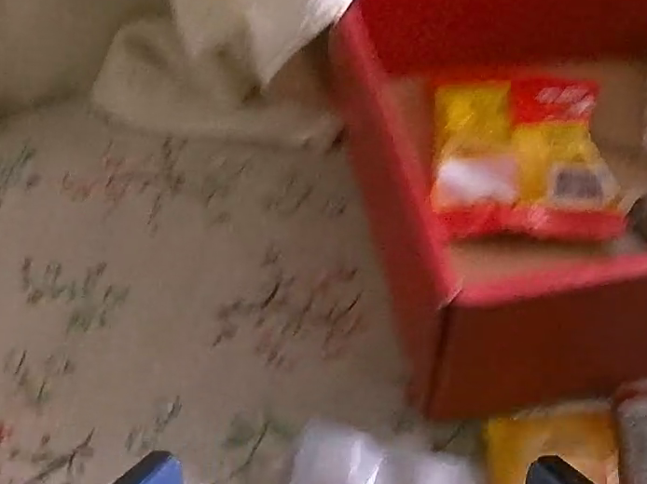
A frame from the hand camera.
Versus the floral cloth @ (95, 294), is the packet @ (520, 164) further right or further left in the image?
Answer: right
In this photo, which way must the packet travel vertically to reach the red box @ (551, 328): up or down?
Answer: down
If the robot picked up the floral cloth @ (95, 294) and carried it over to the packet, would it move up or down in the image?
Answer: up
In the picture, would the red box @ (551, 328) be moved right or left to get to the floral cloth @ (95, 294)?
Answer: left
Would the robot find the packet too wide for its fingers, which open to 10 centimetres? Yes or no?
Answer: no
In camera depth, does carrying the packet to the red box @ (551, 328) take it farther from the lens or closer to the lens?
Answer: closer
